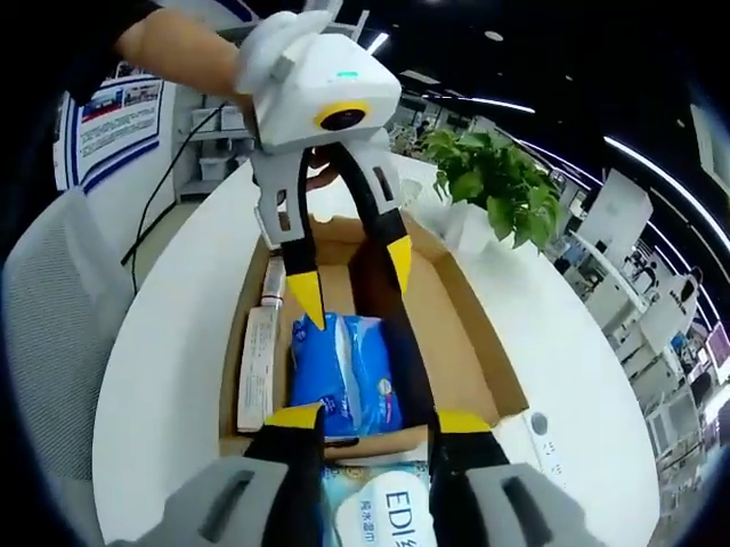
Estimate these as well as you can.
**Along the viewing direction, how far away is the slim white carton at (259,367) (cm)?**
Somewhere near 17.0 cm.

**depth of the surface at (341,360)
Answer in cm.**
Approximately 20.4 cm.

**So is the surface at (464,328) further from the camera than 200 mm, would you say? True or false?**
true

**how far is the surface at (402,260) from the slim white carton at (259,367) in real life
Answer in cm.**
Looks like 14.0 cm.

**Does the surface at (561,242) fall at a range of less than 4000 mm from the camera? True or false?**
true

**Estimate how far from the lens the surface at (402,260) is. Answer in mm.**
Around 177 mm.

